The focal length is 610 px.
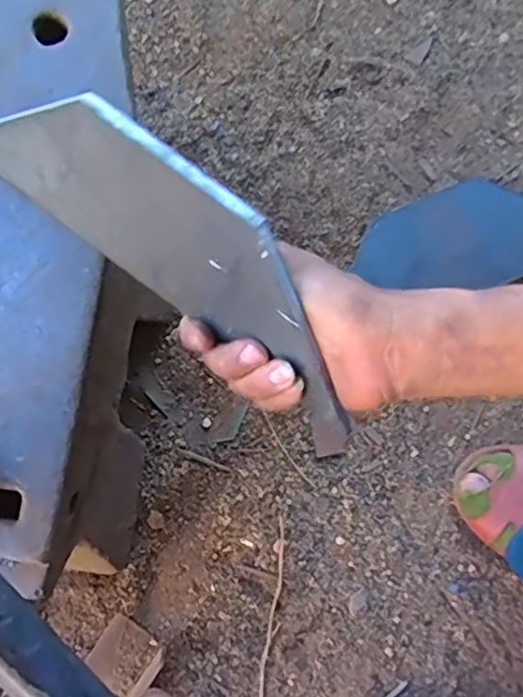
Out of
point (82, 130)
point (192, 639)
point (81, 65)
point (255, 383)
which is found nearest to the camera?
point (82, 130)

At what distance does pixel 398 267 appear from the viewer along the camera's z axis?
0.555 meters

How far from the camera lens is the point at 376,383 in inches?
12.35

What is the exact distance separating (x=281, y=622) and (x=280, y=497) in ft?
0.339

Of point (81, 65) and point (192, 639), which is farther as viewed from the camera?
point (192, 639)

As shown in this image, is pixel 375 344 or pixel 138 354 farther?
pixel 138 354

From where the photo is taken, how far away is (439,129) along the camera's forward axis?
0.597 metres

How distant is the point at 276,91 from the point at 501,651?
53.5cm

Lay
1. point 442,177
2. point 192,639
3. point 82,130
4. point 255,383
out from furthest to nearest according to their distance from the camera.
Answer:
point 442,177
point 192,639
point 255,383
point 82,130

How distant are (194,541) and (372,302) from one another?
313 mm

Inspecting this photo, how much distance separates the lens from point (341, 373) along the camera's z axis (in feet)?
1.038

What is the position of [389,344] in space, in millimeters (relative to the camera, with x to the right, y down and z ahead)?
(61, -2, 303)

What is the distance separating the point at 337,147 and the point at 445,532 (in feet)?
1.173

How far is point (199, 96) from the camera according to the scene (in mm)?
578

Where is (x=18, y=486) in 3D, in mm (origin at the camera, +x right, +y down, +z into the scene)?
(-138, 79, 335)

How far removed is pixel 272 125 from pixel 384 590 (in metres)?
0.427

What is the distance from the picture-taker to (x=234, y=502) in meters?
0.527

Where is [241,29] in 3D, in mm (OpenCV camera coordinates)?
(-20, -304, 594)

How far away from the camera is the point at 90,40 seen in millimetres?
383

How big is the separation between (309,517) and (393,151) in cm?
34.1

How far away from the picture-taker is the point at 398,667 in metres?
0.523

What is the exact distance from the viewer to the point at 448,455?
21.74 inches

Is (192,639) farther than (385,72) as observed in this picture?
No
